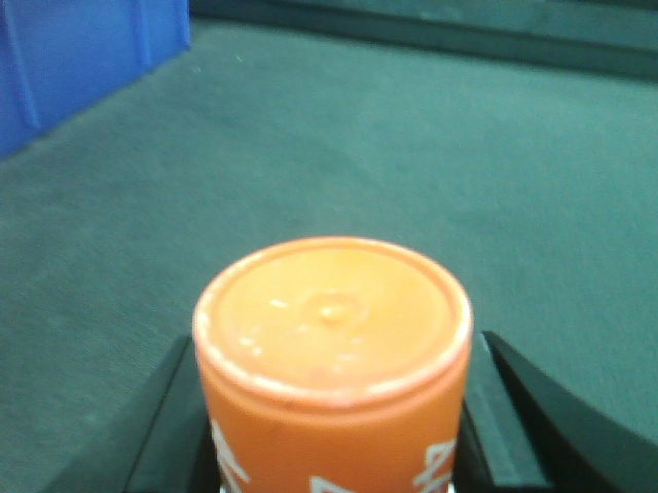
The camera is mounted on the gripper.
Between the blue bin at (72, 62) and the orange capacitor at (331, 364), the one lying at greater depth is the blue bin.
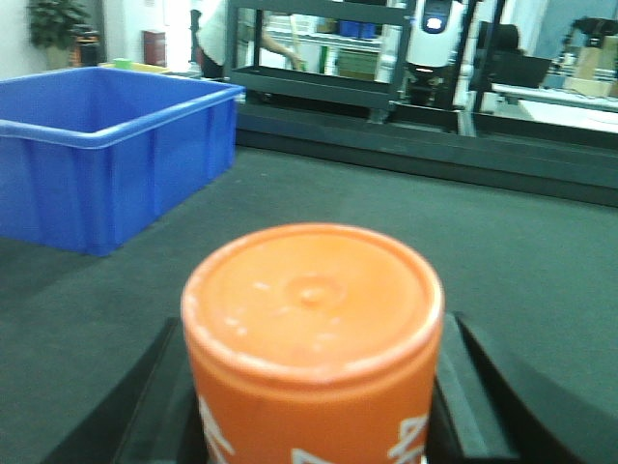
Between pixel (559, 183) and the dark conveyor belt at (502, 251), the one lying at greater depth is pixel (559, 183).
